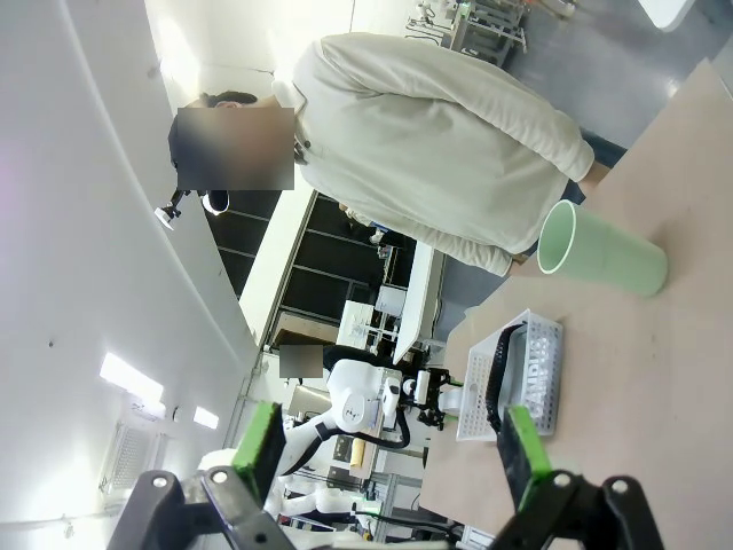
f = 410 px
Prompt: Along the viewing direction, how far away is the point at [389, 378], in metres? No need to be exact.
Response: about 1.0 metres

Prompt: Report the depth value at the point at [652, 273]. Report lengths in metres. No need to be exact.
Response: about 0.4 metres

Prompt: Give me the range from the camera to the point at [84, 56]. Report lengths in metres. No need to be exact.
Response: about 1.4 metres

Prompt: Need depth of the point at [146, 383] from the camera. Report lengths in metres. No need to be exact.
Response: about 2.7 metres

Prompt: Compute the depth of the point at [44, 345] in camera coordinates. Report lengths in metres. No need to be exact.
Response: about 1.6 metres

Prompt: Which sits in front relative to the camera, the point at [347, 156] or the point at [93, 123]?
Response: the point at [347, 156]

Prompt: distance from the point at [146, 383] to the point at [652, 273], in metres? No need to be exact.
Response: about 3.0 metres

